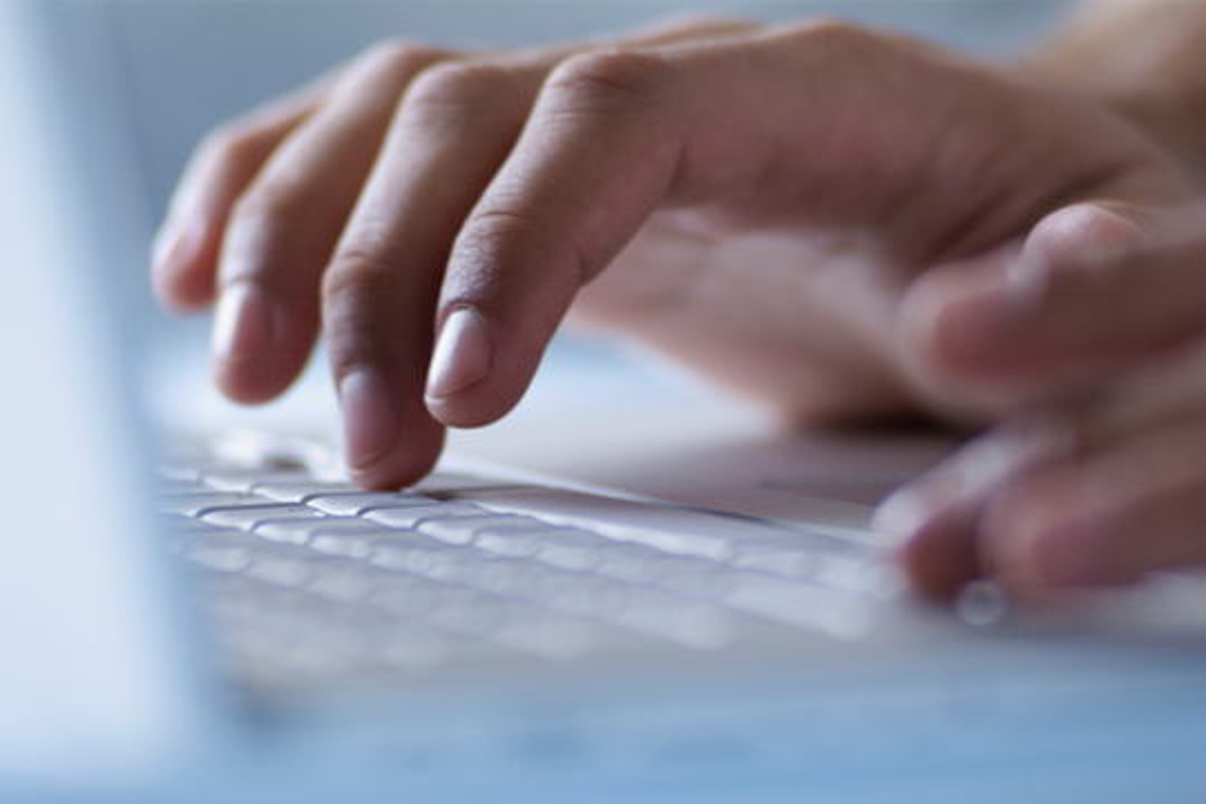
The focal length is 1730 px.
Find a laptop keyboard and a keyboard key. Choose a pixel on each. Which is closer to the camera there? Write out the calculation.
Laptop keyboard: pixel (492, 572), depth ≈ 26.2 cm
Keyboard key: pixel (628, 519), depth ≈ 30.3 cm
Compare the depths: 26.2 < 30.3
Answer: laptop keyboard
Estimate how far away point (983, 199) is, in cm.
44.5
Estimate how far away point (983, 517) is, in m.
0.249
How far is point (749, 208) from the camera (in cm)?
43.6
